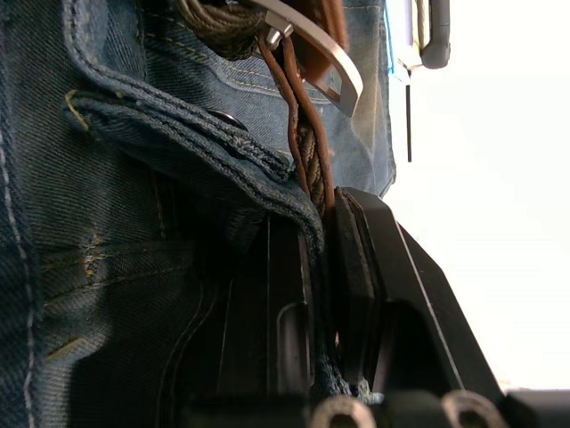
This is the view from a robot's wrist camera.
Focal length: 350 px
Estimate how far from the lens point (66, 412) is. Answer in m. 0.078 metres, roughly.
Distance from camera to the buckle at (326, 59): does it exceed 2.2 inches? yes
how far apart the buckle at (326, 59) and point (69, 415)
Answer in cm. approx 9.9 centimetres
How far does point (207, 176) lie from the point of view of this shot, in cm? Point (207, 176) sits about 7.4 centimetres away.
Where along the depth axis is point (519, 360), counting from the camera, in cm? The camera is 63.6 centimetres from point (519, 360).
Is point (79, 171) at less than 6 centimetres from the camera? no
